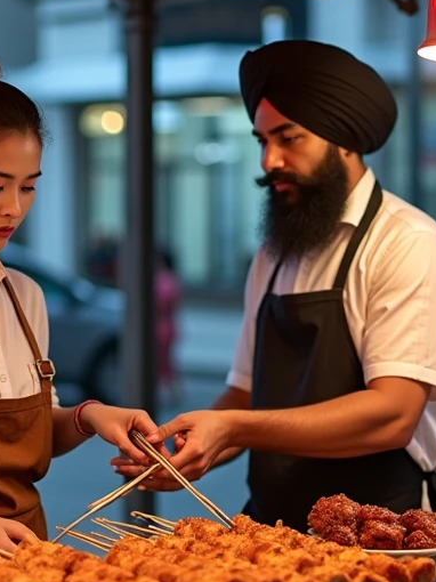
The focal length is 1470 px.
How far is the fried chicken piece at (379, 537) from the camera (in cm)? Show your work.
Opposite edges: (359, 533), (405, 536)
Actual size ≈ 10.4 cm
Size in pixels = sqrt((405 - 359)^2 + (536 - 533)^2) = 46 px
Depth = focal length * actual size / size in pixels = 1470 * 10.4 / 46 = 332.3 cm
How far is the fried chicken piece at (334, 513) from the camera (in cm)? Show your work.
Opposite edges: (307, 516), (357, 516)
Actual size ≈ 11.7 cm
Size in pixels = 357 - 307 = 50 px
Depth = focal length * actual size / size in pixels = 1470 * 11.7 / 50 = 344.0 cm
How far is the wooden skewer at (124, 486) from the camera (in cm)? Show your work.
Opposite edges: (89, 510), (158, 467)
Actual size ≈ 18.2 cm
Size in pixels = sqrt((158 - 89)^2 + (510 - 467)^2) = 81 px
Depth = focal length * actual size / size in pixels = 1470 * 18.2 / 81 = 330.3 cm
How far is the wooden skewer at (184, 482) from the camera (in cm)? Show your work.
Opposite edges: (130, 432), (231, 527)
Actual size ≈ 32.3 cm
Size in pixels = sqrt((231 - 130)^2 + (527 - 432)^2) = 139 px
Depth = focal length * actual size / size in pixels = 1470 * 32.3 / 139 = 341.6 cm
